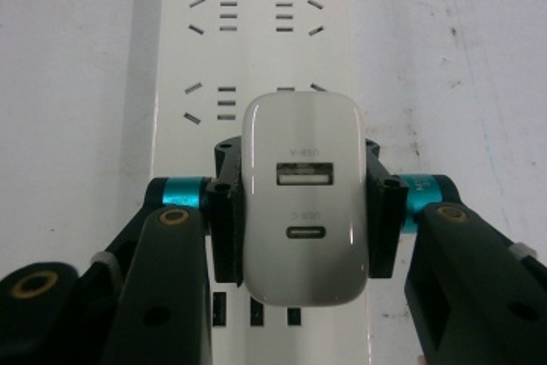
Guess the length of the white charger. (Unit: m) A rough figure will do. 0.06
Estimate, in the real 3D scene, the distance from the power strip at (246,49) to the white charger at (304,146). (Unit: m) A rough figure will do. 0.07
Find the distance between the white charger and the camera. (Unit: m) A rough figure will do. 0.09
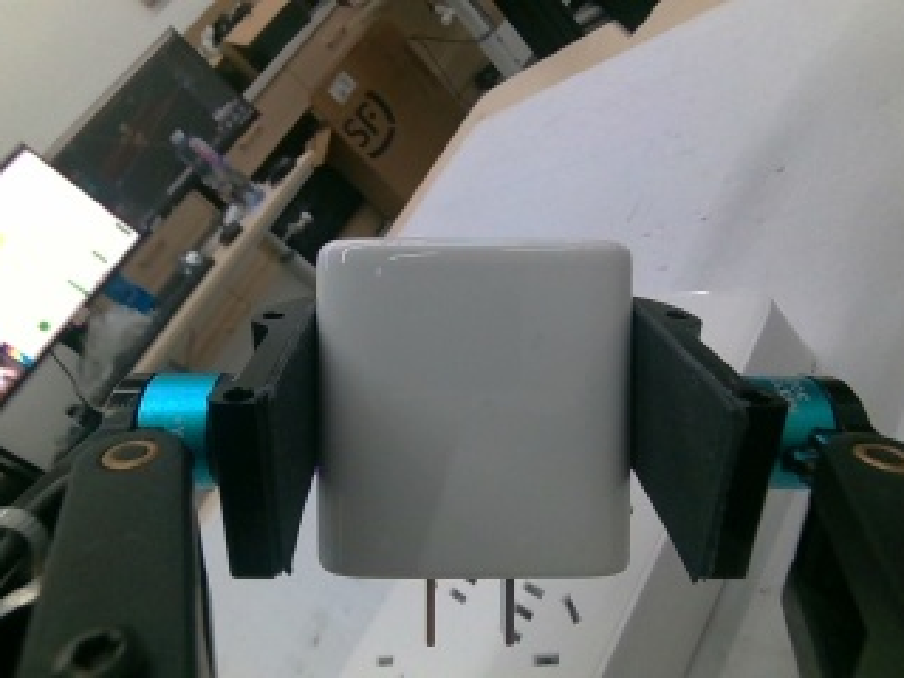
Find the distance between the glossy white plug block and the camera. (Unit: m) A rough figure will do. 0.08
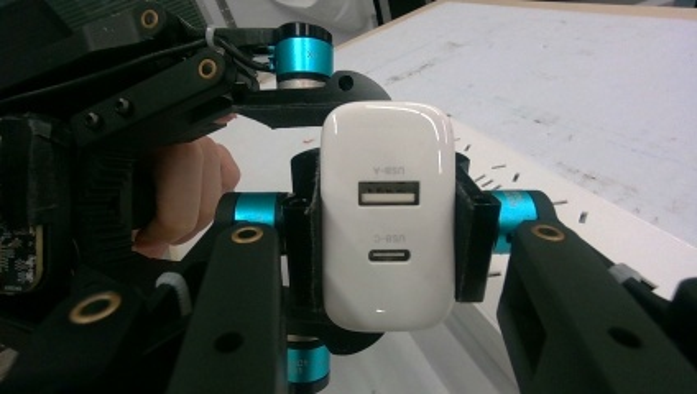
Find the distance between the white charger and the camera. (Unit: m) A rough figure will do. 0.08
